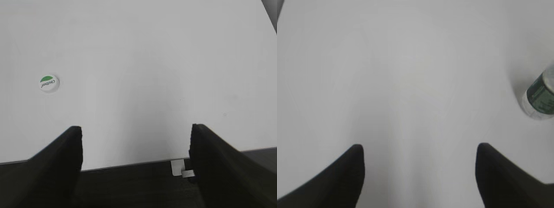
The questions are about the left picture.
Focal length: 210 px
how much sideways and how much vertical for the gripper to target the small white bracket at (179,167)
Roughly is fine. -> The horizontal and vertical correction to target the small white bracket at (179,167) is 7 centimeters to the right and 18 centimeters down.
How far does the TCP still need to travel forward to reach the level of the small white bracket at (179,167)? Roughly is fine. -> To be level with the small white bracket at (179,167), the gripper must still advance 17 centimeters.
